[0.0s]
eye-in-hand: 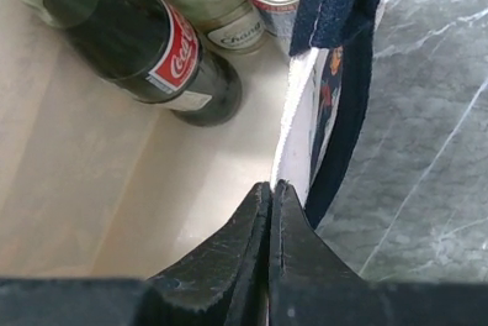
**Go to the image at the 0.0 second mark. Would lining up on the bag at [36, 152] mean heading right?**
No

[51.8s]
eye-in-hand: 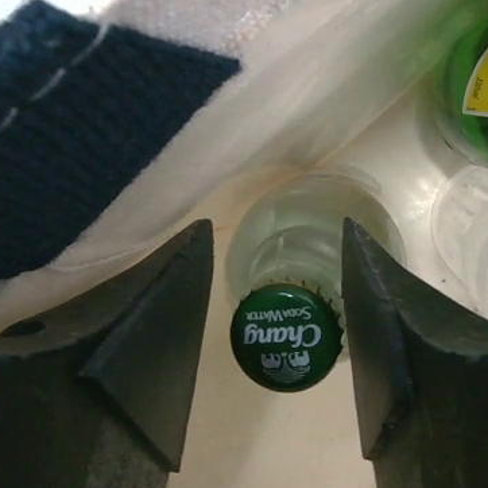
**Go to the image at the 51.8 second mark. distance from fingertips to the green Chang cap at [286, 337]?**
1.3 in

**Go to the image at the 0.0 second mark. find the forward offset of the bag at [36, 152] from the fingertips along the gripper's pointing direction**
3.3 in

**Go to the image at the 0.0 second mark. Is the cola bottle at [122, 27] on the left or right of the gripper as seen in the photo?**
Left

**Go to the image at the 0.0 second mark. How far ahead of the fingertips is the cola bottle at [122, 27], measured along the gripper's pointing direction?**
4.2 in

